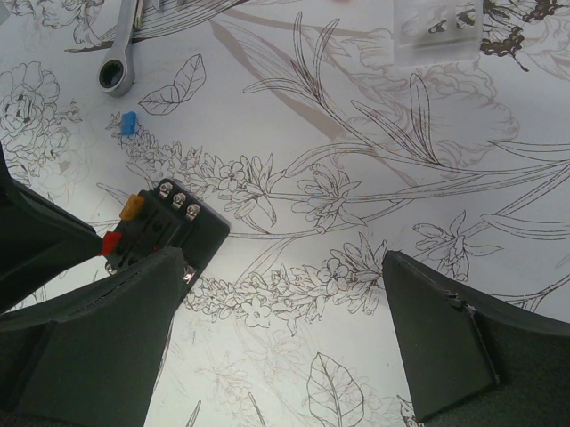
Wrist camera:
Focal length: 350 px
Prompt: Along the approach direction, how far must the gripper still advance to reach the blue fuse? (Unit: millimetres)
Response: 166 mm

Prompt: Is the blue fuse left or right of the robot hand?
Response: left

